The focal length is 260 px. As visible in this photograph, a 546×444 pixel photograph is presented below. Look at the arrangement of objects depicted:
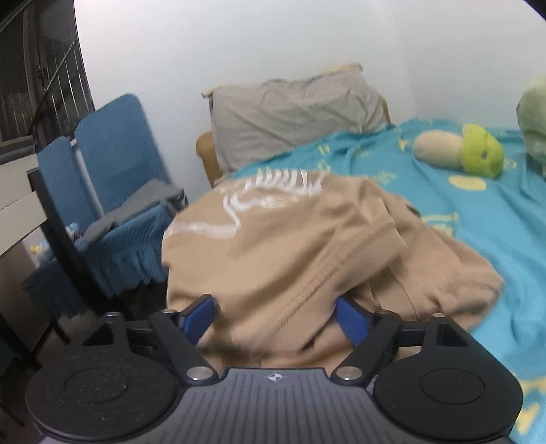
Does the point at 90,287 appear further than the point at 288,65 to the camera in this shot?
No

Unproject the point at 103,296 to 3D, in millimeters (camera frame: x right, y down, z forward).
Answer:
(-435, 151, 538)

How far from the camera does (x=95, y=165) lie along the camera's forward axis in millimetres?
918

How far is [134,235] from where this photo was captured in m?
0.719

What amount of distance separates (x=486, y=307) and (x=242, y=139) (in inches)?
33.18

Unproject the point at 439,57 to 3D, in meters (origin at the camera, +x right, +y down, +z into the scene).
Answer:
(0.725, -0.790, 0.732)

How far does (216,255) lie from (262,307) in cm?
6.1

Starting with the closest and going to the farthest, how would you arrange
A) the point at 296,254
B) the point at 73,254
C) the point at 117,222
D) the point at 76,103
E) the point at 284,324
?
the point at 284,324 → the point at 296,254 → the point at 73,254 → the point at 117,222 → the point at 76,103

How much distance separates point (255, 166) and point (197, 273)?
61.8 centimetres

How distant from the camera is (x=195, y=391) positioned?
0.171 feet

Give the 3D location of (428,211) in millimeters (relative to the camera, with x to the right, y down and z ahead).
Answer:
(196, -33, 282)

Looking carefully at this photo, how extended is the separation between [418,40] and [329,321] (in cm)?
131.2

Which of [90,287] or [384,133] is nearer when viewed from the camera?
[90,287]

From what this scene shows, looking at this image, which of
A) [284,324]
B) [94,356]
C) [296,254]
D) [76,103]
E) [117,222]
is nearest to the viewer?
[94,356]

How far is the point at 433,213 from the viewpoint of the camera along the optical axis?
273mm

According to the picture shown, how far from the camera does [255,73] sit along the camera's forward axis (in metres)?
0.928

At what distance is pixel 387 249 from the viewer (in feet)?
0.545

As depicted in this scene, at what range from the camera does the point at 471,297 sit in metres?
0.131

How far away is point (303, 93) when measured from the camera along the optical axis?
850 millimetres

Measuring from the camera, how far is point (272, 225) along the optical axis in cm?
20.8

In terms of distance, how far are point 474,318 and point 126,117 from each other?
124.8 cm

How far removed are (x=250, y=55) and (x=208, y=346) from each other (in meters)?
1.126

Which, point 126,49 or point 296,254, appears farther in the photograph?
point 126,49
